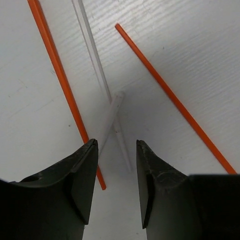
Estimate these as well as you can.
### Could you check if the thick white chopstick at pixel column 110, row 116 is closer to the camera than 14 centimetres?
Nope.

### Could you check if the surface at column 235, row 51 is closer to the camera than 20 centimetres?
Yep.

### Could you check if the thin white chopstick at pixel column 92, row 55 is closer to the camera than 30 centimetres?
Yep.

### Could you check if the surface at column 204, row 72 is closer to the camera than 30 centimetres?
Yep.

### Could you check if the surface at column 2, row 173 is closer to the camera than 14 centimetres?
Nope.

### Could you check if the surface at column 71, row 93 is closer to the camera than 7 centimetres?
Nope.

